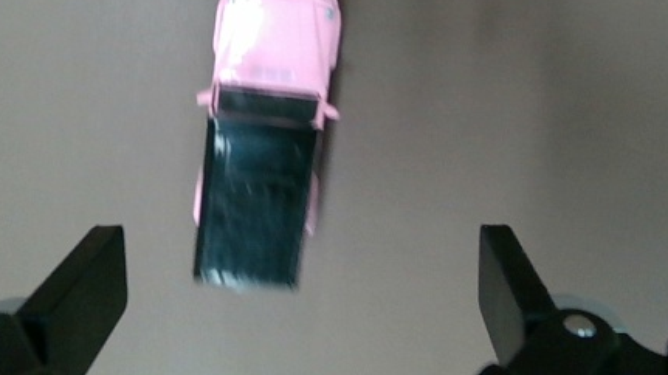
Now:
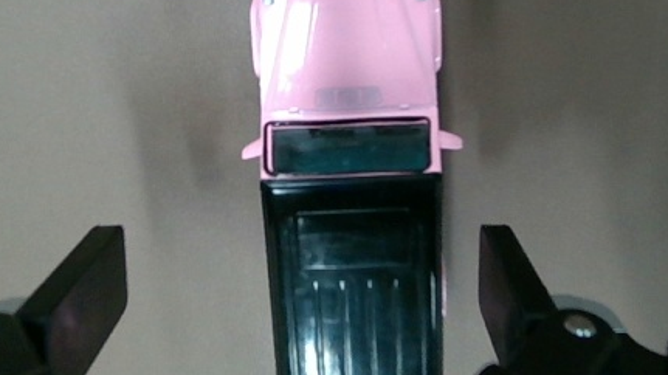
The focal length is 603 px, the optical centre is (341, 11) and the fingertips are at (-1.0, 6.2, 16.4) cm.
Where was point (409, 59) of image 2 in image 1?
[314, 57]
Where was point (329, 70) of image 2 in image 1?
[263, 55]
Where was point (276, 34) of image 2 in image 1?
[233, 26]
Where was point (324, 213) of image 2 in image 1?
[245, 142]
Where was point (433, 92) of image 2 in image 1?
[326, 79]
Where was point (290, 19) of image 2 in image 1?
[244, 18]
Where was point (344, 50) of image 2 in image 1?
[275, 44]
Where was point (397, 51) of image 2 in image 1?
[307, 51]
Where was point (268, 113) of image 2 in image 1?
[218, 76]
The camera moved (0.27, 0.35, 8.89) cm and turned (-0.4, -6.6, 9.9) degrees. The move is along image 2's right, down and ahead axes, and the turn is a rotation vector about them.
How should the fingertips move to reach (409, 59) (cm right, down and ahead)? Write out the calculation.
Same point in image 1: (314, 57)
Lens distortion: small
Corrected for the turn = (314, 57) rotated by (0.4, 6.6, -9.9) degrees = (391, 51)
Parallax in x = 391 − 409 = -18 px
Pixels from centre = 391 − 341 = 50 px
Depth = (focal length × move right − pixels from centre × move ahead) ÷ parallax = (603 × 0.27 − 50 × 8.89) ÷ (-18) = (162.81 − 444.5) ÷ (-18) = -281.69 ÷ (-18) = 15.6 cm
Right of the camera = (x − centre x) × depth ÷ focal length = (409 − 341) × 15.6 ÷ 603 = 1.8 cm
Down from the camera = (y − centre y) × depth ÷ focal length = (59 − 11) × 15.6 ÷ 603 = 1.2 cm
Offset = (right, down, depth) − fingertips = (1.8, 1.2, 15.6) − (-1.0, 6.2, 16.4) = (2.8, -5.0, -0.8) cm
If I closed now, would that point be between the fingertips? no
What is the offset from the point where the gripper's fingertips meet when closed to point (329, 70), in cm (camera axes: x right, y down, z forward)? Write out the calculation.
Same point in image 1: (263, 55)
Lens distortion: small
Corrected for the turn = (263, 55) rotated by (0.4, 6.6, -9.9) degrees = (341, 57)
Parallax in y = 57 − 70 = -13 px
Pixels from centre = 57 − 11 = 46 px
Depth = (focal length × move down − pixels from centre × move ahead) ÷ parallax = (603 × 0.35 − 46 × 8.89) ÷ (-13) = (211.05 − 408.94) ÷ (-13) = -197.89 ÷ (-13) = 15.2 cm
Right of the camera = (x − centre x) × depth ÷ focal length = (329 − 341) × 15.2 ÷ 603 = -0.3 cm
Down from the camera = (y − centre y) × depth ÷ focal length = (70 − 11) × 15.2 ÷ 603 = 1.5 cm
Offset = (right, down, depth) − fingertips = (-0.3, 1.5, 15.2) − (-1.0, 6.2, 16.4) = (0.7, -4.7, -1.2) cm
If I closed now, would that point be between the fingertips? no
